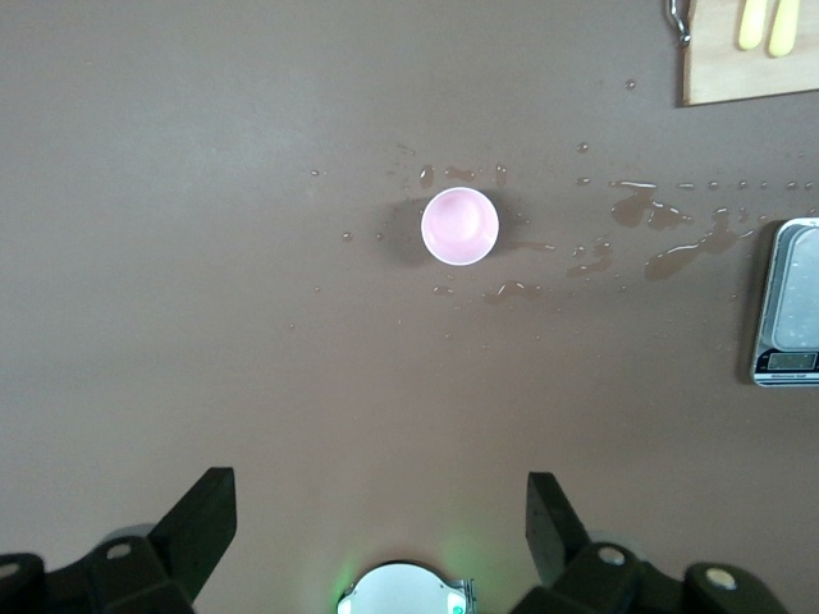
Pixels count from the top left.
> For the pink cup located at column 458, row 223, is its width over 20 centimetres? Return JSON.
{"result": false}
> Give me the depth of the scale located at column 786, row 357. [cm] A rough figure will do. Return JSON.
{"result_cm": 58}
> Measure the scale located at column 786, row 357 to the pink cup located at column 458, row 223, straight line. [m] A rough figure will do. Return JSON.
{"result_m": 0.42}
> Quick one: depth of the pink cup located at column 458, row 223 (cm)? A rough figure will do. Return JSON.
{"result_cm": 55}
